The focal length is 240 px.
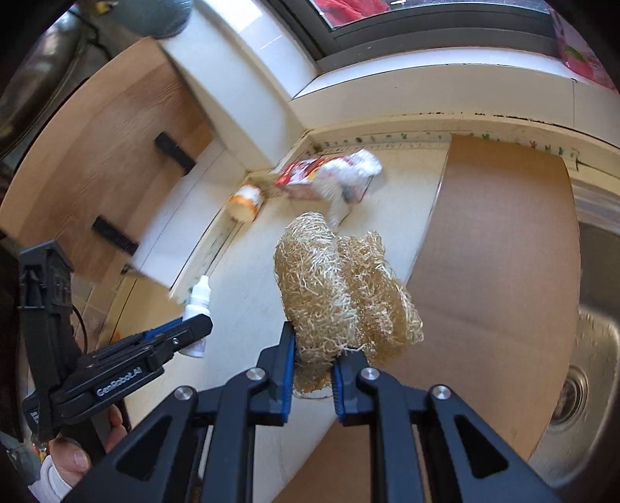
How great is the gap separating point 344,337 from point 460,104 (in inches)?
12.17

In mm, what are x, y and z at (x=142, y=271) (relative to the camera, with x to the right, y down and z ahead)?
(-272, 9, 315)

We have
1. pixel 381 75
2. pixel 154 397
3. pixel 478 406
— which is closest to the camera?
pixel 478 406

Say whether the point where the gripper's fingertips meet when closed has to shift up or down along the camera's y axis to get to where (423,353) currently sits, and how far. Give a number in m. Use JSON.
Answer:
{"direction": "down", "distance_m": 0.029}

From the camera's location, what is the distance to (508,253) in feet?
0.484

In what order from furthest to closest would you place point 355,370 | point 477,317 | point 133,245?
point 133,245 → point 477,317 → point 355,370

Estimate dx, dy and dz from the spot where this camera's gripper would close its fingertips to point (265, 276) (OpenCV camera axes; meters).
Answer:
(-0.059, -0.023, 0.172)

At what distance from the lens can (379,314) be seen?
0.303ft

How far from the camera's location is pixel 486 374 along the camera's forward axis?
120mm

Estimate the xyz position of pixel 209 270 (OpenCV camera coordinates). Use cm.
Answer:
(-17.4, 0.8, 38.7)

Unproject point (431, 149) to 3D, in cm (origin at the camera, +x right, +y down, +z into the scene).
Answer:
(16.1, -15.6, 26.0)

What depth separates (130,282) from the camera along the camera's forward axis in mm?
669

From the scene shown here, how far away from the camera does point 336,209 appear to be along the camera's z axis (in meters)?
0.269

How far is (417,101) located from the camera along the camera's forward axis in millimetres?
233

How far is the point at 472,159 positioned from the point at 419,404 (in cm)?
26.7

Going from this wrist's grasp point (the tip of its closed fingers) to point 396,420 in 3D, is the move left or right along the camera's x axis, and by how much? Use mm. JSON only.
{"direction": "right", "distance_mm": 22}

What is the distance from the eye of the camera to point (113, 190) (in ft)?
0.710

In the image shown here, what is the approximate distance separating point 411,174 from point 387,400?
0.878 feet

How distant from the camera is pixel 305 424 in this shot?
17.7cm

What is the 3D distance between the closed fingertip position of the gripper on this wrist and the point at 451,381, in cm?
10.9

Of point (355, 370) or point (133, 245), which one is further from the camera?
point (133, 245)

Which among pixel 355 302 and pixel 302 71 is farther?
pixel 302 71

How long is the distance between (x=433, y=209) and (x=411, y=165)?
88mm

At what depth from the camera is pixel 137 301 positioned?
57.3 centimetres

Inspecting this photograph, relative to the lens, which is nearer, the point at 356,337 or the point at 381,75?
the point at 356,337

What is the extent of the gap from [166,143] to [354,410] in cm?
35.8

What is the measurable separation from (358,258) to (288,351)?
0.169 ft
